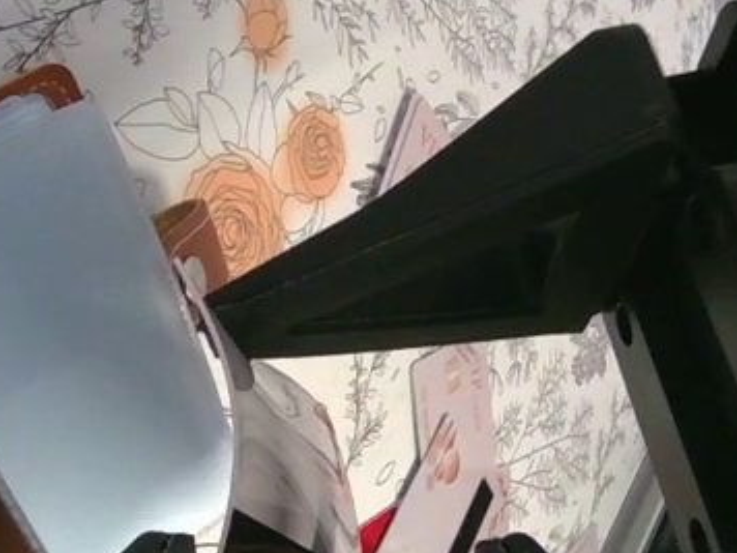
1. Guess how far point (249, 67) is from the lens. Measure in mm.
228mm
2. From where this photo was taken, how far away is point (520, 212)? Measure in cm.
13.3cm
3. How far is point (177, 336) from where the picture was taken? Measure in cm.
17.1cm
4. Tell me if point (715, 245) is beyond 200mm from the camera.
no
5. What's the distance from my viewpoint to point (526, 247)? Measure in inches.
6.4in
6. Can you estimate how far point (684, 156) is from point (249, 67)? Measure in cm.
12.4cm
